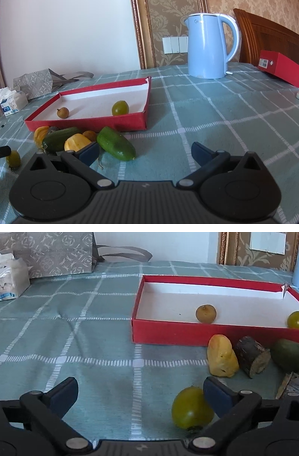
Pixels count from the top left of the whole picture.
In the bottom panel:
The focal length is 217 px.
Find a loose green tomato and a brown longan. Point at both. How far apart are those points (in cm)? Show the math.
Loose green tomato: at (191, 411), depth: about 14.9 cm
Brown longan: at (206, 313), depth: about 29.3 cm
Difference in the image plane: about 9.9 cm
Depth difference = 29.3 - 14.9 = 14.4 cm
Total distance = sqrt(difference in the image plane^2 + depth difference^2) = sqrt(9.9^2 + 14.4^2) = 17.5 cm
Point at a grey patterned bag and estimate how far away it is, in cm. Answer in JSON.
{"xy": [50, 251], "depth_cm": 49.3}
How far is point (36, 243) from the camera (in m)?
0.48
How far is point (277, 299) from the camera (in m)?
0.40
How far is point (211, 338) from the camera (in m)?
0.24
